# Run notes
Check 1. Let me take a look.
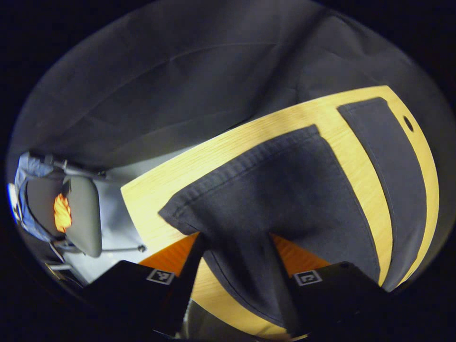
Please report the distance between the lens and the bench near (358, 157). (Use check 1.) Approximately 151 millimetres.
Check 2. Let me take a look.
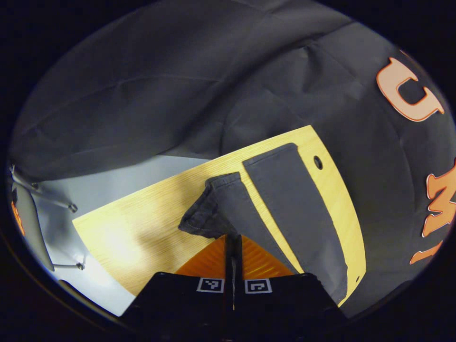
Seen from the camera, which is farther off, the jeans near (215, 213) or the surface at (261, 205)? The surface at (261, 205).
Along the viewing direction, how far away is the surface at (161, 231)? Approximately 193 millimetres.
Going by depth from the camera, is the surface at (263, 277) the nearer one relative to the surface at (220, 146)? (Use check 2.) Yes.
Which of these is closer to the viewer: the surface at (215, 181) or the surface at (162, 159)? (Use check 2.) The surface at (215, 181).
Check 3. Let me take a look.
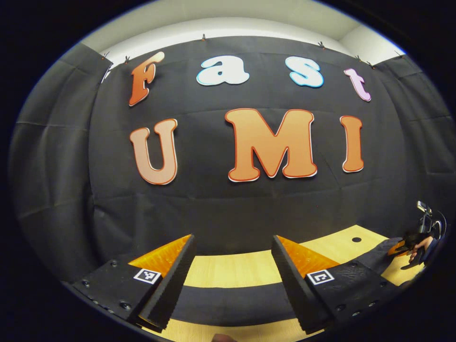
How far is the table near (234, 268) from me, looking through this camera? Approximately 464 millimetres.
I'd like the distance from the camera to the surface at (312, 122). Approximately 531 millimetres.
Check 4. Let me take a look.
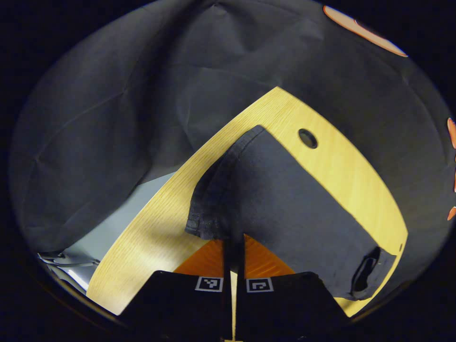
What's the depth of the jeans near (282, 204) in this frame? Approximately 169 millimetres.
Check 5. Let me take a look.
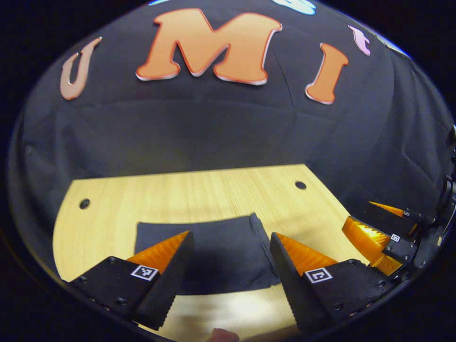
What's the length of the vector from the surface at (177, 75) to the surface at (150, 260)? Approximately 432 millimetres.
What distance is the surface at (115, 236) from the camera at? Approximately 293 millimetres.
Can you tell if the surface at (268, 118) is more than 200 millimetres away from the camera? Yes.
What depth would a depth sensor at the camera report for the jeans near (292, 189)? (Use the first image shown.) Approximately 147 millimetres.
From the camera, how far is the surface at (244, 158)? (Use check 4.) Approximately 183 millimetres.
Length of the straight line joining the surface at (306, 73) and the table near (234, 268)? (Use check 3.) Approximately 995 millimetres.
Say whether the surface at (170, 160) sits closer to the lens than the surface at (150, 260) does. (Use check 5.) No.
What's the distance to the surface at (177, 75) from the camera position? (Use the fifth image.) Approximately 309 millimetres.
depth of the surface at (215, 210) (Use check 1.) Approximately 148 millimetres.
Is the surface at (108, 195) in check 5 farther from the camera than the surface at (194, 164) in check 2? No.
